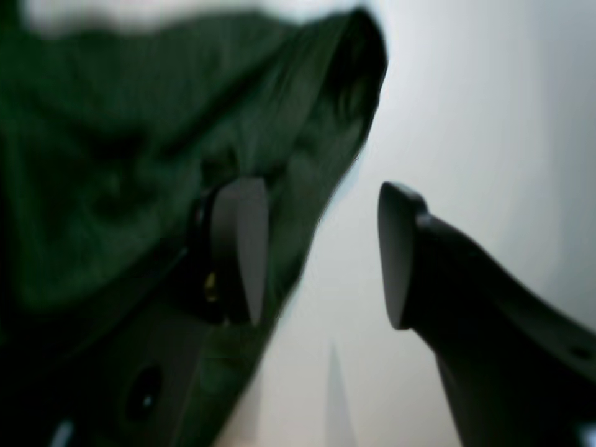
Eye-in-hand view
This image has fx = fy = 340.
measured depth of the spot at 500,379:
5.8 centimeters.
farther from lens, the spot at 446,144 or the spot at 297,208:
The spot at 446,144.
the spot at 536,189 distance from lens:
25.7 centimeters.
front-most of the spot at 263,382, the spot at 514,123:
The spot at 263,382.
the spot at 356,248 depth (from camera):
21.4 centimeters.
